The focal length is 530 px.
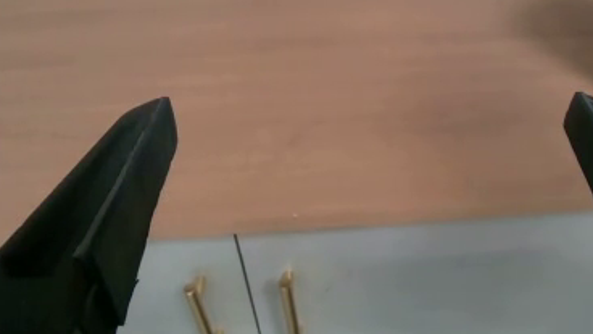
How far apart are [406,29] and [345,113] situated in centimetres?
18.3

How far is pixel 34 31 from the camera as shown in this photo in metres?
0.658

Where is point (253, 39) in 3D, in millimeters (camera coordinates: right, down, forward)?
(-48, -148, 608)

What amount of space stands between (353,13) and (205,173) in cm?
31.8

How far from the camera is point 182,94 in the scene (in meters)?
0.525

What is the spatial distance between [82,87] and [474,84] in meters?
0.397

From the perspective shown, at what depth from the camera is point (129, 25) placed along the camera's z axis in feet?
2.150

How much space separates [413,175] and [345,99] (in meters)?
0.120

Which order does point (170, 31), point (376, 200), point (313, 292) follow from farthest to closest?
point (170, 31), point (313, 292), point (376, 200)

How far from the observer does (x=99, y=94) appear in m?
0.538

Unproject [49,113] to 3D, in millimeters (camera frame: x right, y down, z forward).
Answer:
(-236, -51, 519)

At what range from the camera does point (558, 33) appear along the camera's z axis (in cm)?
57.7

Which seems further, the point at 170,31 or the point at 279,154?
the point at 170,31

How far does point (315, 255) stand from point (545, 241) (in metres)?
0.200

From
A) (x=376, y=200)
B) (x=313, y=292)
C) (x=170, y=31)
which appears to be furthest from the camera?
(x=170, y=31)

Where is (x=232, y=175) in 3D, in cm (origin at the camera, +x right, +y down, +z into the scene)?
(-5.0, 0.6, 43.3)

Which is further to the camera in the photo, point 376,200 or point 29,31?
point 29,31

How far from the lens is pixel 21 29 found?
2.177 ft

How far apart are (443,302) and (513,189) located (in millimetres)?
167

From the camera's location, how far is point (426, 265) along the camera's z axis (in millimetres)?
467

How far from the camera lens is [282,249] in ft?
1.456

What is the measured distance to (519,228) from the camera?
429 millimetres

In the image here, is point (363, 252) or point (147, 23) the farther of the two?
point (147, 23)
